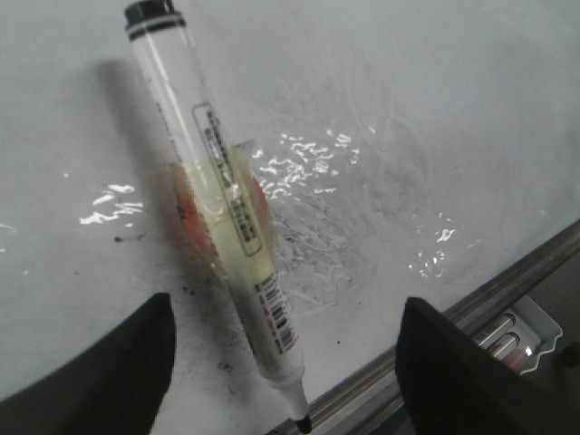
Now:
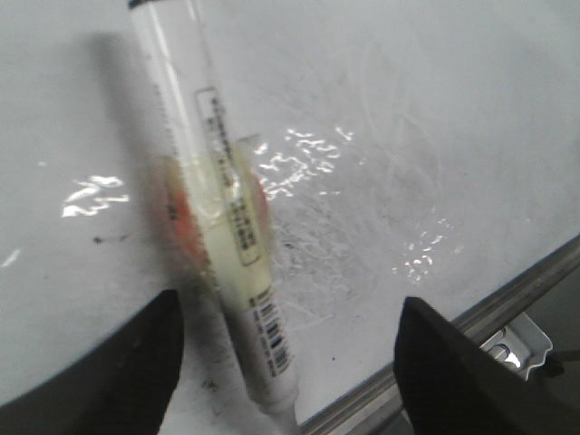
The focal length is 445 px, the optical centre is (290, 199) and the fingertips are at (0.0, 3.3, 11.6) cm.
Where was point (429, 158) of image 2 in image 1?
[418, 154]
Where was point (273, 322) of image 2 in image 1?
[278, 306]
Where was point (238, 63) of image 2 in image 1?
[231, 79]
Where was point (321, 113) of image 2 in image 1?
[311, 118]
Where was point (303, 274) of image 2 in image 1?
[305, 265]
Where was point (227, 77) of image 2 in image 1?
[221, 91]
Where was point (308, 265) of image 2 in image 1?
[309, 257]
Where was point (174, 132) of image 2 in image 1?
[177, 143]
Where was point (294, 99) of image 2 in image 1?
[285, 106]
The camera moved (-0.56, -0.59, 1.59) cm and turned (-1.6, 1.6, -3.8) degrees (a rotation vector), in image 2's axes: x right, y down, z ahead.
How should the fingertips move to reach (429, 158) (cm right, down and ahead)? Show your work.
In image 1: (418, 154)
Lens distortion: small
Without the rotation = (418, 154) rotated by (1.6, -1.6, 3.8) degrees = (408, 150)
Parallax in x = 408 − 429 = -21 px
Pixels from centre = 408 − 290 = 118 px
Depth = (focal length × move right − pixels from centre × move ahead) ÷ parallax = (445 × (-0.56) − 118 × 1.59) ÷ (-21) = (-249.2 − 187.62) ÷ (-21) = -436.82 ÷ (-21) = 20.8 cm
Right of the camera = (x − centre x) × depth ÷ focal length = (429 − 290) × 20.8 ÷ 445 = 6.5 cm
Down from the camera = (y − centre y) × depth ÷ focal length = (158 − 199) × 20.8 ÷ 445 = -1.9 cm
Offset = (right, down, depth) − fingertips = (6.5, -1.9, 20.8) − (0.0, 3.3, 11.6) = (6.5, -5.2, 9.2) cm
Between the fingers? no
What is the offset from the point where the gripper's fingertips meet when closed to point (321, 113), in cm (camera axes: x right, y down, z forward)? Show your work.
In image 1: (311, 118)
Lens distortion: small
Without the rotation = (311, 118) rotated by (1.6, -1.6, 3.8) degrees = (304, 106)
Parallax in x = 304 − 321 = -17 px
Pixels from centre = 304 − 290 = 14 px
Depth = (focal length × move right − pixels from centre × move ahead) ÷ parallax = (445 × (-0.56) − 14 × 1.59) ÷ (-17) = (-249.2 − 22.26) ÷ (-17) = -271.46 ÷ (-17) = 16.0 cm
Right of the camera = (x − centre x) × depth ÷ focal length = (321 − 290) × 16.0 ÷ 445 = 1.1 cm
Down from the camera = (y − centre y) × depth ÷ focal length = (113 − 199) × 16.0 ÷ 445 = -3.1 cm
Offset = (right, down, depth) − fingertips = (1.1, -3.1, 16.0) − (0.0, 3.3, 11.6) = (1.1, -6.4, 4.4) cm
Between the fingers? no
